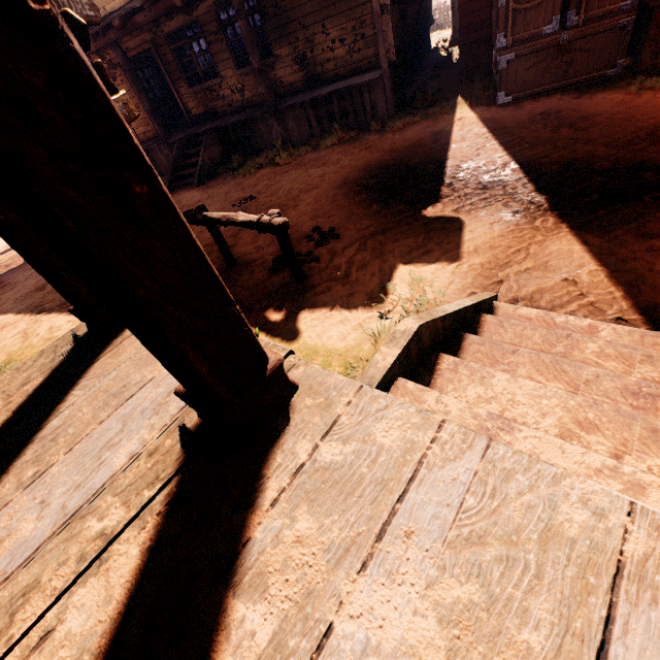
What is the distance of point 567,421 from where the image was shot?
1.40 metres

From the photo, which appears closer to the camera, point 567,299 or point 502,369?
point 502,369

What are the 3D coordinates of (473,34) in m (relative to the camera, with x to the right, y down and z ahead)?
(3.49, -7.16, 8.00)

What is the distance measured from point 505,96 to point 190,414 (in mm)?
8239

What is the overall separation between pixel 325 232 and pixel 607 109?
4.90m

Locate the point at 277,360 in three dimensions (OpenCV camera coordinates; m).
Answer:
(-0.22, 0.13, 1.40)

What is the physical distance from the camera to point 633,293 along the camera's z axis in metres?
2.58

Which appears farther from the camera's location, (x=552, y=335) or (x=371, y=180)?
(x=371, y=180)

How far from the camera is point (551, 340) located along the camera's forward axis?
211cm

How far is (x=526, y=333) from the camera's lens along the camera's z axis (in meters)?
2.20

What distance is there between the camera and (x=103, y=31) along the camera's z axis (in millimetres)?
8469

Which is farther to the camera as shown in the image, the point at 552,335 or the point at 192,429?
the point at 552,335

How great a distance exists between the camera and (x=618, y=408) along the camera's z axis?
1.38 m

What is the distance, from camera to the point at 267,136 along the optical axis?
932 centimetres

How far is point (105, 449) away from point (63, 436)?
1.17 feet

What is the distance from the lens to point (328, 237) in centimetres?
473

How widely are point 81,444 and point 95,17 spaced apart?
4.60m

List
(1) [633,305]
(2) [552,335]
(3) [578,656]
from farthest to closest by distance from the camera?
(1) [633,305], (2) [552,335], (3) [578,656]

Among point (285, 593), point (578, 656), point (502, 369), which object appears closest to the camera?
point (578, 656)

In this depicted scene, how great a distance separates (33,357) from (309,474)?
2.52 metres

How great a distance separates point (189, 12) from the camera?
9391mm

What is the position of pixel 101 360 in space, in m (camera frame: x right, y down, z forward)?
(-1.48, 0.20, 2.14)

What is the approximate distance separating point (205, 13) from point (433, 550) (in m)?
13.2
